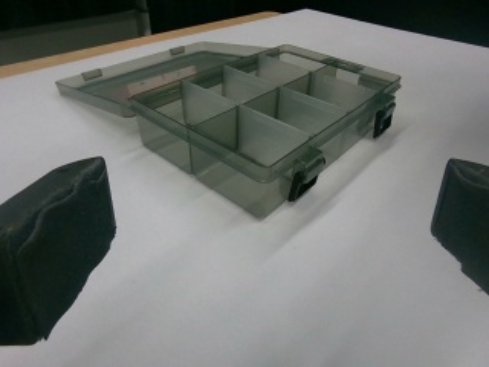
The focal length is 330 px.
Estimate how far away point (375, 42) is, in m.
0.533
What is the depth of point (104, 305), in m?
0.161
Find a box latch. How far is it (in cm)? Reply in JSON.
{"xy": [310, 167], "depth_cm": 20.4}
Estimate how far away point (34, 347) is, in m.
0.144
